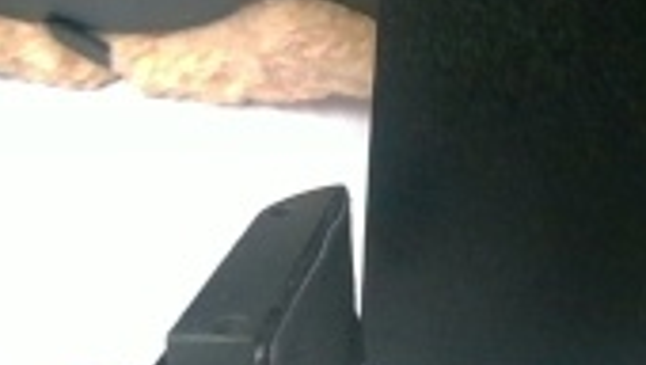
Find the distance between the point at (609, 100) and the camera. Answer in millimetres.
About 79 mm.
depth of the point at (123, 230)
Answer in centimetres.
About 14.7 cm.
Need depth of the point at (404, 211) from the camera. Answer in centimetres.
About 8.3 cm.
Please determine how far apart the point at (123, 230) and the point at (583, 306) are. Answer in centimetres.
About 8.9 cm.
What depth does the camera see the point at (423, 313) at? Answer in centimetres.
About 8.5 cm.
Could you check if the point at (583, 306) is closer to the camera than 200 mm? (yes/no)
Yes.
